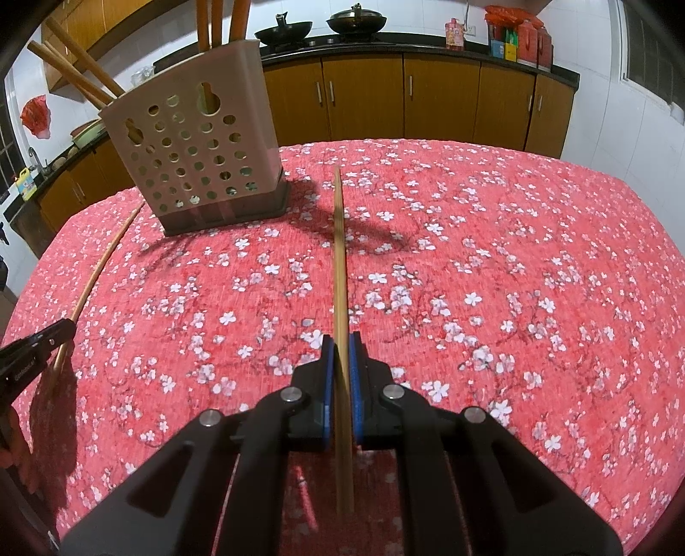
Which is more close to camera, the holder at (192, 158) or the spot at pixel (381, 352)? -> the spot at pixel (381, 352)
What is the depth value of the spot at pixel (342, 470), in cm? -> 8.9 centimeters
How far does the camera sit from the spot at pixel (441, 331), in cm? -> 13.1 centimeters
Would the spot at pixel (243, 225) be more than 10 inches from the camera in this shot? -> no
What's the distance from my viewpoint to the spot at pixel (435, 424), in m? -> 0.063 meters
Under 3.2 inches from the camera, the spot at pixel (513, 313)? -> no
